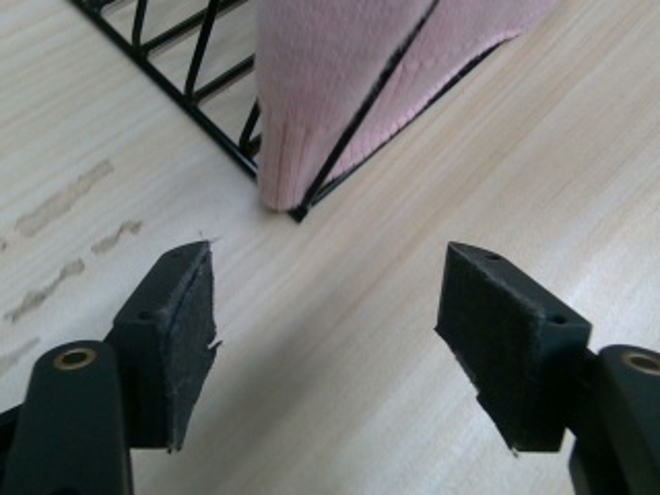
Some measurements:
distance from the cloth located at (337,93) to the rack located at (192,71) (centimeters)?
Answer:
7cm
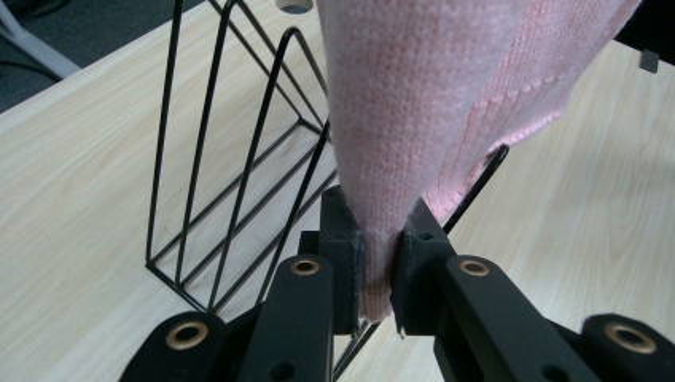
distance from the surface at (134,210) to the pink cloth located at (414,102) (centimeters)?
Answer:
29cm
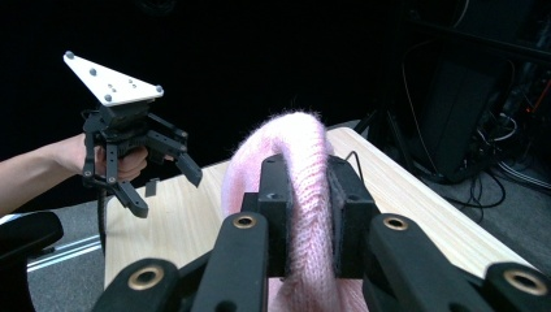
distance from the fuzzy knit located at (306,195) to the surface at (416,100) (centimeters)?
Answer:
159cm
